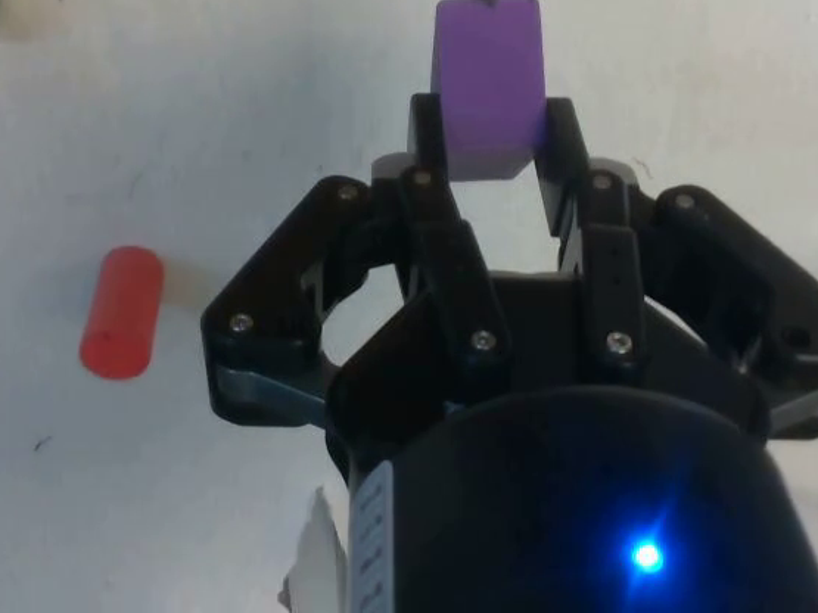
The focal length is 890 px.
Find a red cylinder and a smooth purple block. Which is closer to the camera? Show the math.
Red cylinder: at (115, 351), depth: about 37.0 cm
Smooth purple block: at (488, 83), depth: about 21.0 cm
Compare the depths: 21.0 < 37.0
Answer: smooth purple block
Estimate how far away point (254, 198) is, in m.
0.405
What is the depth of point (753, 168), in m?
0.417
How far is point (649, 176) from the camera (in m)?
0.414
